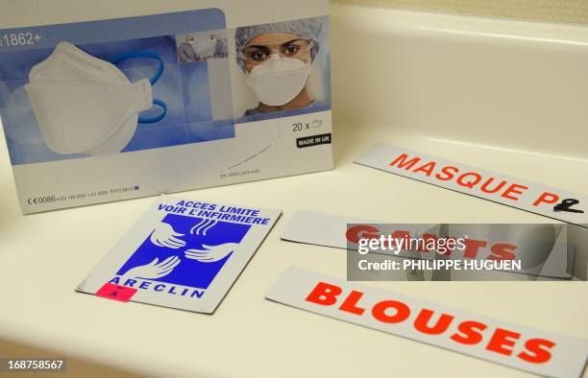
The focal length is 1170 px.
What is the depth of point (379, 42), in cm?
77.6
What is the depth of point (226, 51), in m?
0.711
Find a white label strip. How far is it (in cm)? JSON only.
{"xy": [348, 239], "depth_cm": 68.8}
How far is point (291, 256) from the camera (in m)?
0.679
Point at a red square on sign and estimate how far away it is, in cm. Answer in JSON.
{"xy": [116, 292], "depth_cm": 65.5}
